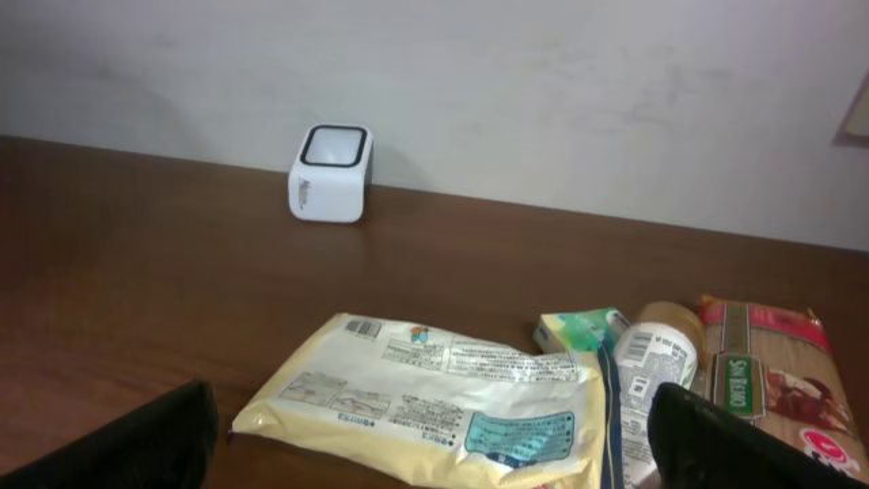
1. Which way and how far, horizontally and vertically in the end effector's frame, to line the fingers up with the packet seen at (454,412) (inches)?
0.5 in right, 5.0 in down
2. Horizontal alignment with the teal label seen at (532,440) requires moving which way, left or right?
right
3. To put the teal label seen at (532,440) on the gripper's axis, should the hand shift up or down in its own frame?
down
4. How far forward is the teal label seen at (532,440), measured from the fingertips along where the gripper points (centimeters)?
9.8 cm
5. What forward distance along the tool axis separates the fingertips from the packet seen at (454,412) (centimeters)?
12.2 cm
